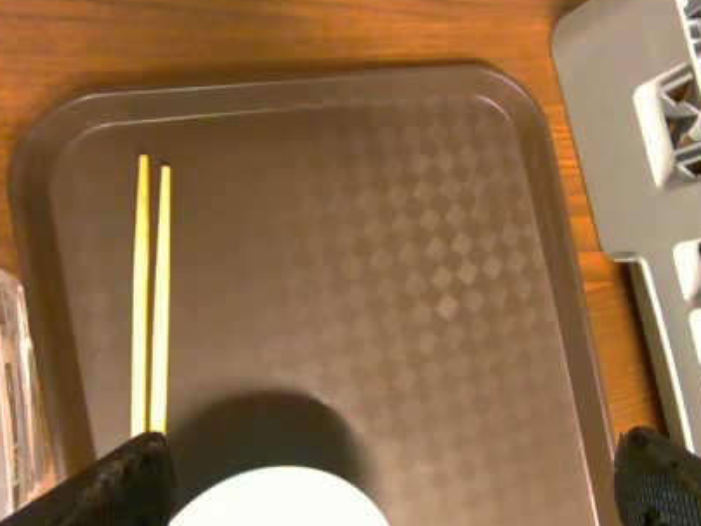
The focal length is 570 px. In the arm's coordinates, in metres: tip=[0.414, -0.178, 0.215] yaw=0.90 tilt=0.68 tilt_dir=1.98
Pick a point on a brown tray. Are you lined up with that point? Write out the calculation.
Brown tray: pixel (382, 356)
Where the gripper would land if lowered straight down: (246, 374)
Error right in the picture ≈ 0.076 m
Error up in the picture ≈ 0.009 m
Picture right, in the arm's axes = (cos(yaw), sin(yaw)) = (cos(0.90), sin(0.90)) = (0.622, 0.783)
Picture up, in the arm's axes = (-sin(yaw), cos(yaw)) = (-0.783, 0.622)
Move = error right × picture right + error up × picture up = 0.076 × (0.622, 0.783) + 0.009 × (-0.783, 0.622) = (0.040, 0.065) m
Target = tip + move = (0.414, -0.178) + (0.040, 0.065) = (0.454, -0.113) m
Length of the move = √(0.040² + 0.065²) = 0.076 m
Lined up (within 0.02 m)? 0.076 ≥ 0.02, so no
